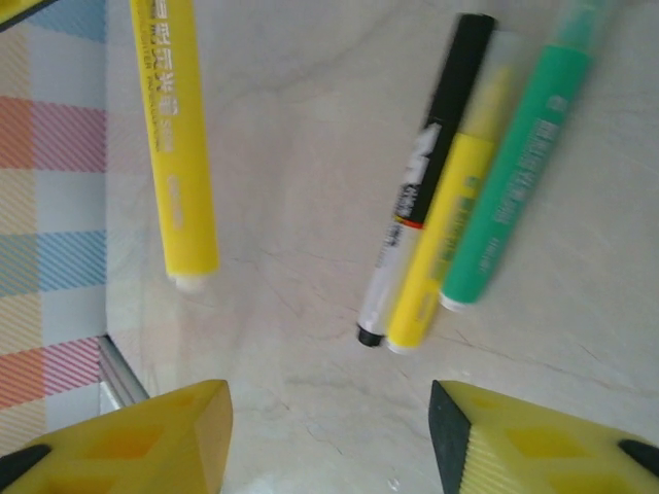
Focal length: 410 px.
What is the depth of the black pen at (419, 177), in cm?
16.9
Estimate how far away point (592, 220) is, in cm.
13.3
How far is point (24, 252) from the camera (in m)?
0.545
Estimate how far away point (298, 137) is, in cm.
24.1
